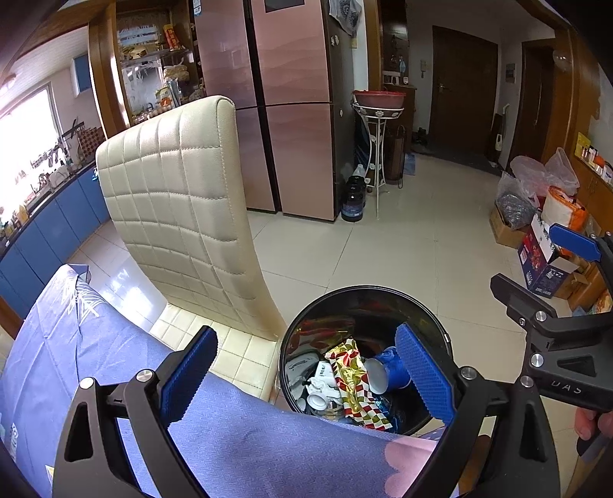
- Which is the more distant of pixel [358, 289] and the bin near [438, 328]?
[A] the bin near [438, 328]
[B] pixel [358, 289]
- [B]
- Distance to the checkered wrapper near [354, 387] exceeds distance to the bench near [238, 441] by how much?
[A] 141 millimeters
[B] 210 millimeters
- [B]
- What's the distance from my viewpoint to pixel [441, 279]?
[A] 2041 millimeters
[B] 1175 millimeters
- [B]
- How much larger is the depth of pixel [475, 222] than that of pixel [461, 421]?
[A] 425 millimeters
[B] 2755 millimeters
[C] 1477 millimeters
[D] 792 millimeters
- [C]
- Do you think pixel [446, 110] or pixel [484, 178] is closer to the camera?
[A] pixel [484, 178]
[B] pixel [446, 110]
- [A]
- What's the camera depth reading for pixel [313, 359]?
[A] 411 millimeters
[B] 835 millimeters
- [A]
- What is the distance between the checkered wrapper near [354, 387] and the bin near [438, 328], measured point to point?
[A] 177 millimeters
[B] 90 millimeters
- [A]
